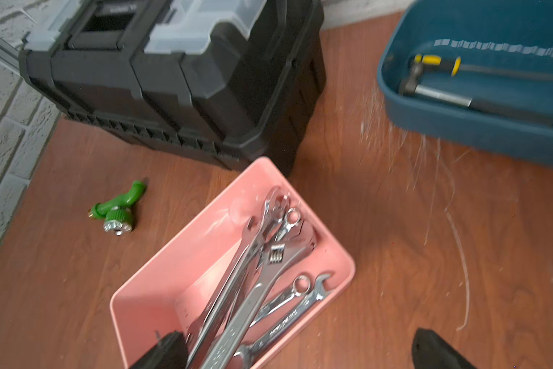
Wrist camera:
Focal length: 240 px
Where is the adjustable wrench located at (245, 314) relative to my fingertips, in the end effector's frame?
0.062 metres to the left, 0.112 metres down, 0.115 metres forward

